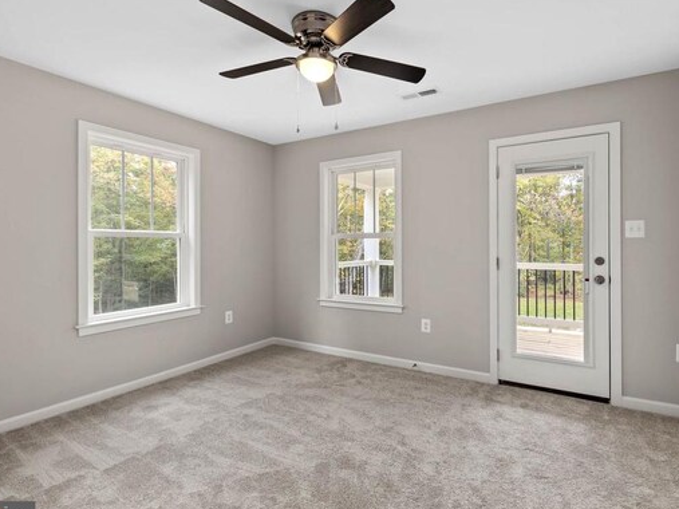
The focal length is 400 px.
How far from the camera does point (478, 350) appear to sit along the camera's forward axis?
11.5 ft

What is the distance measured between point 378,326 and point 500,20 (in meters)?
2.93

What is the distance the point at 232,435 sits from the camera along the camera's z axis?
2.66 m

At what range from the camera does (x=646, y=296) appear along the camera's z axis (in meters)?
2.75

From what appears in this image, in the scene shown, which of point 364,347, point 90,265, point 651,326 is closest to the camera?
point 651,326

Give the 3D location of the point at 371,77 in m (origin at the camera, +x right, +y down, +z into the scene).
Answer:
(0.25, -1.32, 2.90)

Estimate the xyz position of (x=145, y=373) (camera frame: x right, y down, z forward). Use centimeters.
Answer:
(-169, 104, 366)

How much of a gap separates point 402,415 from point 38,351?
2.62 meters

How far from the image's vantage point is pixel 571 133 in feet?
9.85

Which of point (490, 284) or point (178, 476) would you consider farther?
point (490, 284)

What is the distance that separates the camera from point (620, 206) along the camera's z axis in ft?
9.25

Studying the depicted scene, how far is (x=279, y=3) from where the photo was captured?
2.06 metres

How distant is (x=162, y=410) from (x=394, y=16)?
10.2 ft

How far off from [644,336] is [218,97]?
12.6 ft

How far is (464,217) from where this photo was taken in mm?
3554

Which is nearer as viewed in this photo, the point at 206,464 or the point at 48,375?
the point at 206,464

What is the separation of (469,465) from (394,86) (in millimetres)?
2665

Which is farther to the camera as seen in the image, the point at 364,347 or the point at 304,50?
the point at 364,347

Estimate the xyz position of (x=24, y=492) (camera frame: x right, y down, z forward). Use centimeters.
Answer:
(-155, 118, 214)

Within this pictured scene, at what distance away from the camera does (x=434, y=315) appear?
376 cm

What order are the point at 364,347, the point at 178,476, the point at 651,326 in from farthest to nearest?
the point at 364,347
the point at 651,326
the point at 178,476

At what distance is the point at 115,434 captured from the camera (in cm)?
272

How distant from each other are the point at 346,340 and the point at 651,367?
2.75 metres
